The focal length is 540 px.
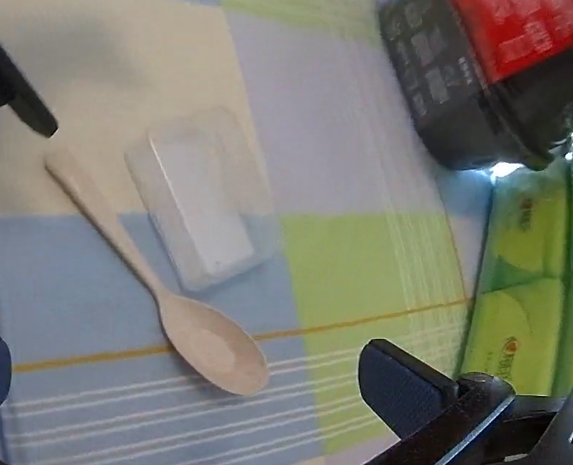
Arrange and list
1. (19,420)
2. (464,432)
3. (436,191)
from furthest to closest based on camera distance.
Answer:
(436,191)
(19,420)
(464,432)

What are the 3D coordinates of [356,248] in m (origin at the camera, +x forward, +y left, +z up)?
(0.292, -0.037, -0.008)

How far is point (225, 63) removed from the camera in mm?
271

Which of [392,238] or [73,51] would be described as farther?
[392,238]

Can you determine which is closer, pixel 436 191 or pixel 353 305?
pixel 353 305

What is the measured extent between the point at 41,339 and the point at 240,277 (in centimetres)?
9.2

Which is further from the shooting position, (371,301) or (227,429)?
(371,301)

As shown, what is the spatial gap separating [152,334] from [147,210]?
5.1cm

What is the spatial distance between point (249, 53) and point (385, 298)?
14.8cm

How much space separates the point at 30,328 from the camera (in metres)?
0.184

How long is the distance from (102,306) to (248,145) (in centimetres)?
10.7

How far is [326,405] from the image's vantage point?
0.834 ft

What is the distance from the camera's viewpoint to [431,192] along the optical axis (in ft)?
1.139

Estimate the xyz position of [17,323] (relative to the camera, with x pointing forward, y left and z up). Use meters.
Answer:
(0.181, 0.095, -0.033)

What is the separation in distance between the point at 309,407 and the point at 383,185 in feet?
0.443

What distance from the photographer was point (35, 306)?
0.614ft

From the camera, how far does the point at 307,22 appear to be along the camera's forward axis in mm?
319

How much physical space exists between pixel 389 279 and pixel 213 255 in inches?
4.34

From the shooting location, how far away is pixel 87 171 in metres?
0.212

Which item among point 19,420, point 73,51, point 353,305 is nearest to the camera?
point 19,420

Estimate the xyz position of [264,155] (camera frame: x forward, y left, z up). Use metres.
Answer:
(0.270, 0.010, 0.037)

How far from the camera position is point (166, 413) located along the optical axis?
0.682ft

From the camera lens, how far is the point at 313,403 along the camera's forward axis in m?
0.251
